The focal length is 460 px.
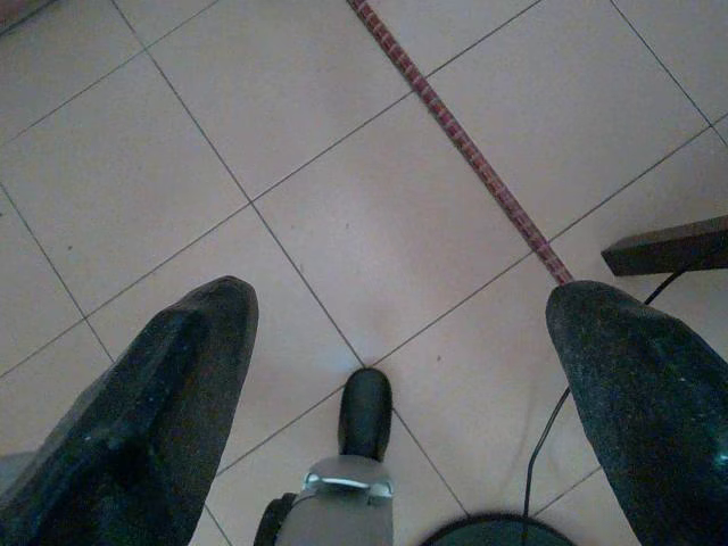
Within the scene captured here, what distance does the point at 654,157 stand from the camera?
67.4 centimetres

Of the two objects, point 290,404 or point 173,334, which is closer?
point 173,334

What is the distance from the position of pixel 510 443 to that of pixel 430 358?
16.2 cm

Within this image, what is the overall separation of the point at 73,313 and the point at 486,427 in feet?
2.097

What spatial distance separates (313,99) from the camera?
69.9 cm

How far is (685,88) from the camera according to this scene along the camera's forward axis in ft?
2.230

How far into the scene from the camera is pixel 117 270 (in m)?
0.696

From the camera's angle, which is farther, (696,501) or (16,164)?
(16,164)

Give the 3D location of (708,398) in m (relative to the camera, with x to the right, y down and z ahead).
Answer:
(0.046, 0.017, 0.059)

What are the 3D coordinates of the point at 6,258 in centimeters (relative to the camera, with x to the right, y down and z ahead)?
(-55.0, -1.2, 70.6)

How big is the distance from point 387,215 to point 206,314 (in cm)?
61.4

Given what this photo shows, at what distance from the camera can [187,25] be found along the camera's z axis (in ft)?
2.372

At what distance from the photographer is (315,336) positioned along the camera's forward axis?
0.673 metres

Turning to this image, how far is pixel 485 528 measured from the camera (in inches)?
24.90

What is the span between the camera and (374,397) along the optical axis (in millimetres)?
637

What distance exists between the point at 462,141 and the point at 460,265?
187mm

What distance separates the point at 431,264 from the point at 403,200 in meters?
0.104

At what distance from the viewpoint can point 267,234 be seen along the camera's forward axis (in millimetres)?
689

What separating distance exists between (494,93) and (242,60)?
15.40 inches

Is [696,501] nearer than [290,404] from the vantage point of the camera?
Yes

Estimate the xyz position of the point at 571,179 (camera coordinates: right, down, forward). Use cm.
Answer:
(31.4, -13.0, 67.5)
